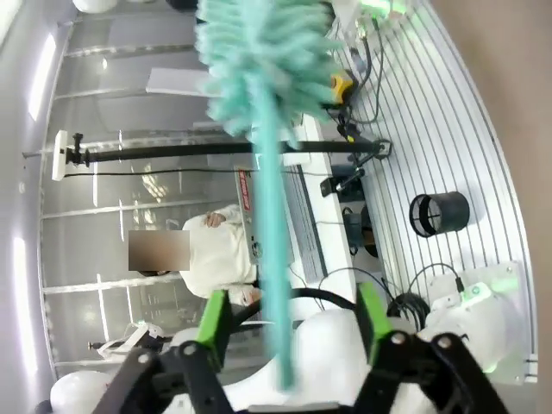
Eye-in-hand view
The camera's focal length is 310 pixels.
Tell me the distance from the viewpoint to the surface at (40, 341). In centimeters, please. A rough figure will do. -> 180 centimeters
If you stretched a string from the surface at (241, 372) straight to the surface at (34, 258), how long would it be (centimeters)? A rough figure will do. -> 192 centimeters
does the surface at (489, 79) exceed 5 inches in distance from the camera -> yes
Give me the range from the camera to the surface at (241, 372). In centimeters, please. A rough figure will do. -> 226 centimeters
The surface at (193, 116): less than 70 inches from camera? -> no
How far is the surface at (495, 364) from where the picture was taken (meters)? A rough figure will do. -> 0.41 meters
